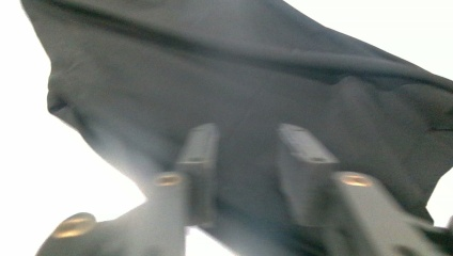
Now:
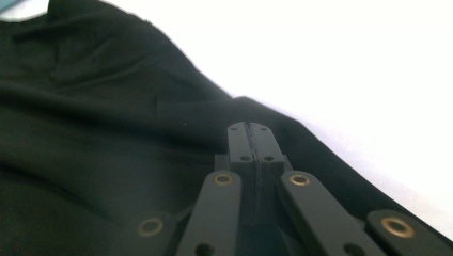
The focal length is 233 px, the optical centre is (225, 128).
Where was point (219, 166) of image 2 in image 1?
on the gripper
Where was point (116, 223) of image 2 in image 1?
[161, 36]
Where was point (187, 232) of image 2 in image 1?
on the gripper
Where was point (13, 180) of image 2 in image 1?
[86, 24]
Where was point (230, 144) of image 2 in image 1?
on the gripper
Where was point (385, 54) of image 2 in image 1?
out of view
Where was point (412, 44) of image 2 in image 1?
out of view
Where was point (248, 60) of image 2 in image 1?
out of view
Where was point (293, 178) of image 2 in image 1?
on the gripper
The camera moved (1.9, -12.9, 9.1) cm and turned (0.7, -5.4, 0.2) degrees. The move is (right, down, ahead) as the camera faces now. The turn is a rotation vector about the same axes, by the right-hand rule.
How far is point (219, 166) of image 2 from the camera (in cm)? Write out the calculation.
Match in image 1: it moves with the camera, so can't triangulate
Depth by eye ≈ 8.8 cm
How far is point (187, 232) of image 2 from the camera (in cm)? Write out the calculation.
Match in image 1: it moves with the camera, so can't triangulate
Depth by eye ≈ 5.2 cm
